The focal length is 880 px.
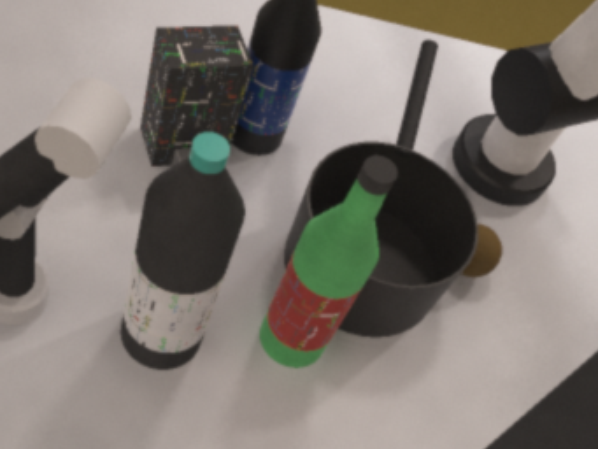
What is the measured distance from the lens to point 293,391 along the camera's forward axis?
0.940 m

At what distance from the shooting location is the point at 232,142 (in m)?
1.123

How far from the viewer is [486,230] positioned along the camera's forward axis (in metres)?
1.060

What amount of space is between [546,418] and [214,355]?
1.333ft

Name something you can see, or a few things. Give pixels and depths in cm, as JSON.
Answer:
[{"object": "box", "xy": [193, 88], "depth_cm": 97.6}, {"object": "pot", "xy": [405, 223], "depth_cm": 111.3}, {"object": "bottle", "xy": [327, 270], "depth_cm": 81.0}]

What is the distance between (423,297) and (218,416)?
253 millimetres

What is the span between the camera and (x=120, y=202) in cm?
102.7

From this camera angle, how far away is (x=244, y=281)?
100.7 cm

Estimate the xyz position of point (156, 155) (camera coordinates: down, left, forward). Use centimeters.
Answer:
(-8.3, 17.0, 105.2)

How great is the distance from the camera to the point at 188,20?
4.058ft

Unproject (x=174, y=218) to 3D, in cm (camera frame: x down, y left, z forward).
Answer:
(-0.5, 10.3, 72.5)

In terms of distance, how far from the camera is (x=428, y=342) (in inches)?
40.28

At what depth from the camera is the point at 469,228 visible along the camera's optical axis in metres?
1.006
